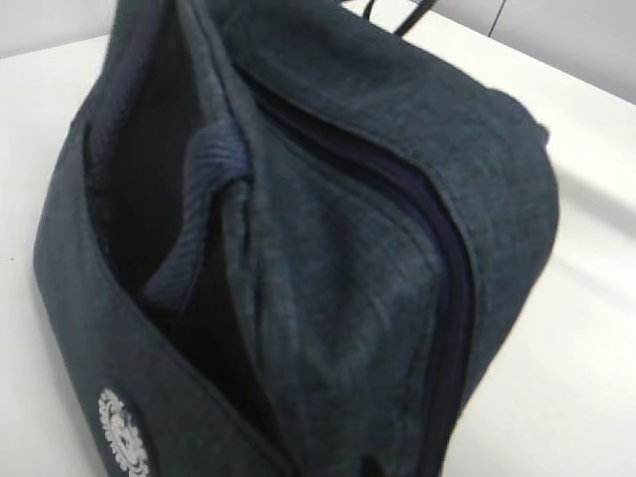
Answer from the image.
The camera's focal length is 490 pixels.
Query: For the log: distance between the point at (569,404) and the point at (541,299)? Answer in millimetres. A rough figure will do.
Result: 60
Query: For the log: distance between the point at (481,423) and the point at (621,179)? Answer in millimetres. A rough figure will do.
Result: 239
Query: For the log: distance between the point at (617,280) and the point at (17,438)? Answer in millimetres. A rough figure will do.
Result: 336
